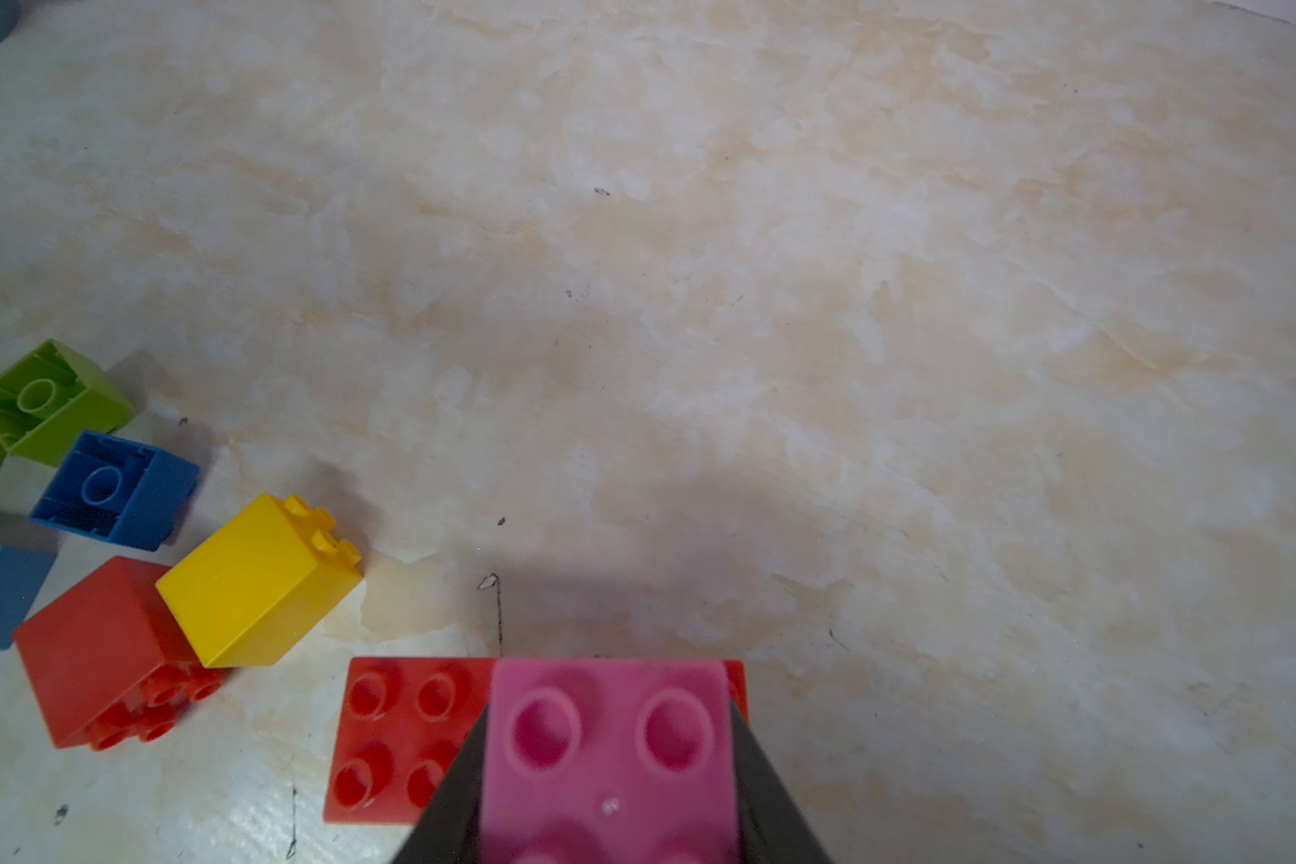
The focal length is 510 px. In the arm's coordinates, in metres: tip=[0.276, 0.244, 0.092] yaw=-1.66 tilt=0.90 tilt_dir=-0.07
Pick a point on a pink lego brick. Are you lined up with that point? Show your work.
Pink lego brick: at (610, 805)
Going straight down, the gripper lands at: (612, 718)
Error right in the image: about 0.001 m
Error up in the image: about -0.007 m
Image right, in the arm's axes = (cos(yaw), sin(yaw)) = (cos(-1.66), sin(-1.66)) = (-0.089, -0.996)
Image up, in the arm's axes = (-sin(yaw), cos(yaw)) = (0.996, -0.089)
Move = error right * image right + error up * image up = 0.001 * (-0.089, -0.996) + (-0.007) * (0.996, -0.089) = (-0.007, 0.000) m
Goal = tip + move = (0.276, 0.244) + (-0.007, 0.000) = (0.269, 0.244) m
Distance to move = sqrt((-0.007)^2 + 0.000^2) = 0.007 m
Lined up (within 0.02 m)? 0.007 < 0.02, so yes
